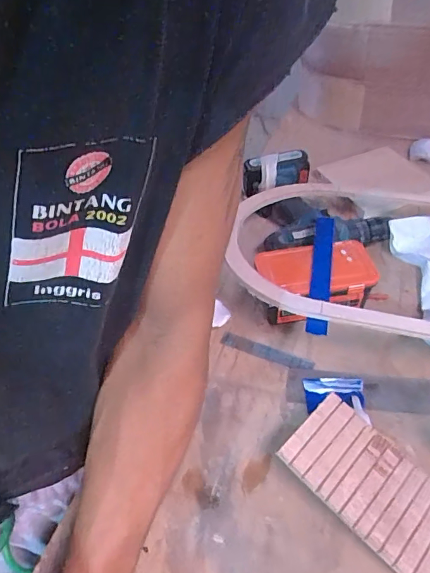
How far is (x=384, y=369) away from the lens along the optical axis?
20.92 inches

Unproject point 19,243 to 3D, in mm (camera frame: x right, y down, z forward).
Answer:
(-105, -23, 242)

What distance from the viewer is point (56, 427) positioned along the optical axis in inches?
14.53

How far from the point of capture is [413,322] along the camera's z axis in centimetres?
49.7

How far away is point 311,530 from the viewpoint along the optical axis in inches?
16.44

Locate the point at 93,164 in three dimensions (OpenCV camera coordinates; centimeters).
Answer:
(-6.0, -6.0, 22.3)

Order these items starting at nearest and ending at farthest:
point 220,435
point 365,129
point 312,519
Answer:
1. point 312,519
2. point 220,435
3. point 365,129

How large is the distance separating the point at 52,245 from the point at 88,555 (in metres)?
0.234

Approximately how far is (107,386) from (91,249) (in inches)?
5.58

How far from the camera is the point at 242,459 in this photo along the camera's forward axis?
472 mm

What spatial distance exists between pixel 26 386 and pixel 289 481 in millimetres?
278

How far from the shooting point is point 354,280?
21.70 inches

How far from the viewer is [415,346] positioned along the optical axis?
21.75 inches

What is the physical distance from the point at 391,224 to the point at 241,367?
1.075 feet

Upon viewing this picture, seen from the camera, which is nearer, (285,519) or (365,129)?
(285,519)

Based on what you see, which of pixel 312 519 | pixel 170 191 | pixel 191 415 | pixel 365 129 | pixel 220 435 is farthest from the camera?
pixel 365 129

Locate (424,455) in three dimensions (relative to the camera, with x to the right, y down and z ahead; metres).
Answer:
(0.215, 0.173, 0.463)

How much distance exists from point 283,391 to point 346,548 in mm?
172

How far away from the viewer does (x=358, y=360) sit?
546 mm

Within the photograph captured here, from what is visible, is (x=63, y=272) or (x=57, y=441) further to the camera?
(x=57, y=441)

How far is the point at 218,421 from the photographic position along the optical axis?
1.656 ft

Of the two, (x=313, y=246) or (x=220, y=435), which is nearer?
(x=220, y=435)

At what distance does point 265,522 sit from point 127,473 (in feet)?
0.541
